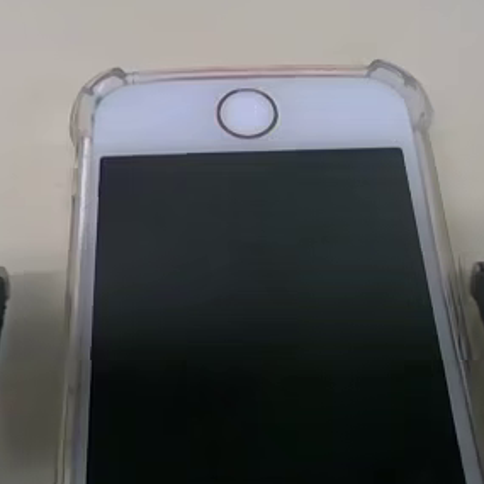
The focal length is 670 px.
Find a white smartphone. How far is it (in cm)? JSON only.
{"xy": [272, 471], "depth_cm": 8.5}
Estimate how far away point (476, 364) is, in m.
0.103
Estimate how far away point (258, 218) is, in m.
0.105
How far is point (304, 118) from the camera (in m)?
0.115
